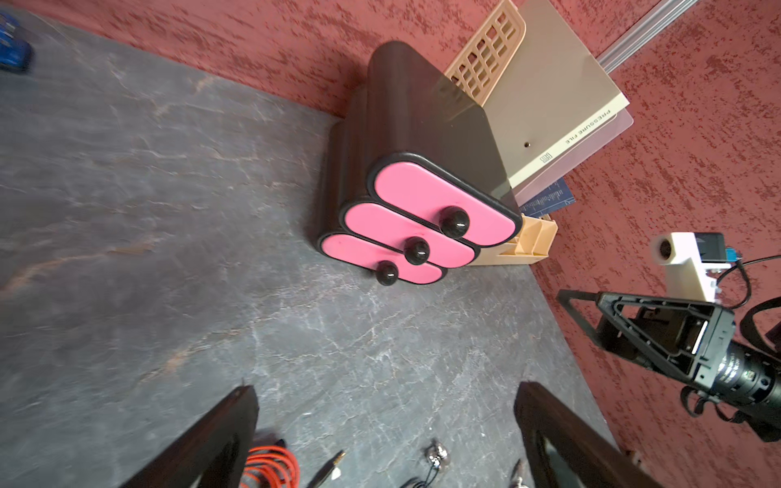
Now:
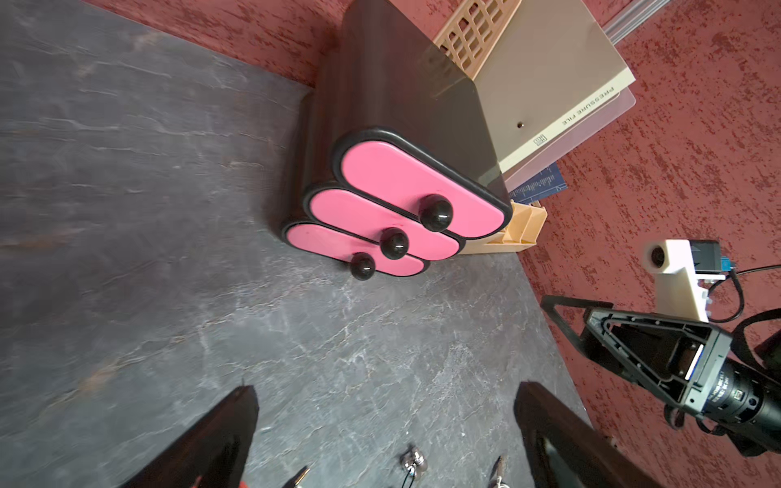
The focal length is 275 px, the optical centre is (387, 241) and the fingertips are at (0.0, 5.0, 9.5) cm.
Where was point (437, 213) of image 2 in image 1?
[455, 222]
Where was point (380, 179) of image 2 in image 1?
[406, 194]
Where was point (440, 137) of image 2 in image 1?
[457, 157]
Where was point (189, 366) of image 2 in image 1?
[244, 355]
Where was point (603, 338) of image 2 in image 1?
[614, 319]
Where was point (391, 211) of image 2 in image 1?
[414, 222]
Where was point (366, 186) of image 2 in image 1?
[394, 200]
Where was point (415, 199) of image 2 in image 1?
[436, 210]
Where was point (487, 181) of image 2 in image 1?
[499, 195]
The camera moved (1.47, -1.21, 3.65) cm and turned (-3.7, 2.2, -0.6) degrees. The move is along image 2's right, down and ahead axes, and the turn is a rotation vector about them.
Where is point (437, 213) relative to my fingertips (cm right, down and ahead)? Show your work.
In image 1: (455, 222)
Lens distortion: small
Corrected for the turn = (455, 222) rotated by (3.7, -2.2, 0.6) degrees = (445, 205)
Parallax in x = 445 - 437 = 8 px, too small to triangulate
Depth by eye: about 23.4 cm
Right of the camera: about 4.2 cm
Down from the camera: about -2.2 cm
From the fingertips = (right, down, depth) - fingertips = (4.2, -2.2, 23.4) - (0.0, 5.0, 9.5) = (4.2, -7.2, 13.9) cm
If I closed now, would that point be between the fingertips? no
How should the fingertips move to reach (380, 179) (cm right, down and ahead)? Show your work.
In image 1: (406, 194)
Lens distortion: small
Corrected for the turn = (406, 194) rotated by (3.7, -2.2, 0.6) degrees = (396, 176)
Parallax in x = 396 - 380 = 16 px
Pixels from centre = 396 - 387 = 9 px
Depth = (focal length * move right - pixels from centre * move ahead) / parallax = (275 * 1.47 - 9 * 3.65) / 16 = (404.25 - 32.85) / 16 = 371.4 / 16 = 23.2 cm
Right of the camera: about -0.6 cm
Down from the camera: about -4.9 cm
From the fingertips = (right, down, depth) - fingertips = (-0.6, -4.9, 23.2) - (0.0, 5.0, 9.5) = (-0.6, -9.9, 13.7) cm
If I closed now, would that point be between the fingertips? no
